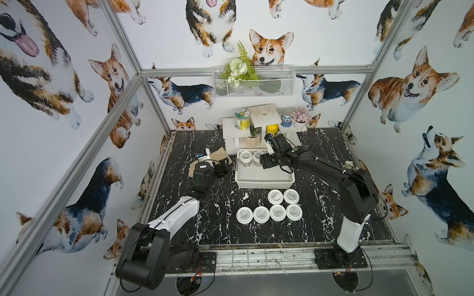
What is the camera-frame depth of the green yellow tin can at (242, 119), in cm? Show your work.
True size: about 11.4 cm
Edges: (242, 108), (242, 130)
Size in pixels = 130 - 108 = 22 px
Focal length: about 180 px
Depth = focal length * true size / size in pixels = 180 * 11.4 / 22 = 93.3 cm
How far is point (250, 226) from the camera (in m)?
0.85
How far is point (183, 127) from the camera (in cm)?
125.8
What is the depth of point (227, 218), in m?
0.87
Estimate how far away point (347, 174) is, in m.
0.52
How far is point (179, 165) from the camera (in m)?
1.07
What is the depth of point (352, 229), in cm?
56.9
